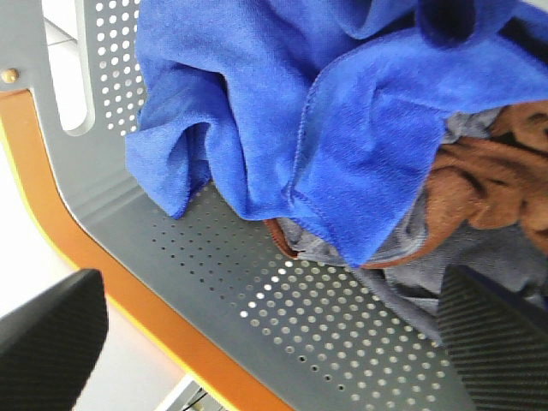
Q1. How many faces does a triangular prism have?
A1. Five faces

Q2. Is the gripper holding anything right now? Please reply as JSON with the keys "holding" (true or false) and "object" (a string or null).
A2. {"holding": false, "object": null}

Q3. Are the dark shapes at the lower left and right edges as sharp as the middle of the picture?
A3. No, they look blurrier than the middle of the picture.

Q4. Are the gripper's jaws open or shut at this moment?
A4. The jaws are open, with a wide gap between them.

Q5. Are the camera and the brown cloth at pixel [488, 184] separated by more than 5 in?
A5. yes

Q6. Let me know the depth of the spot at [416, 161]. (in inches) Tell me briefly.
A6. It's about 10.6 in away.

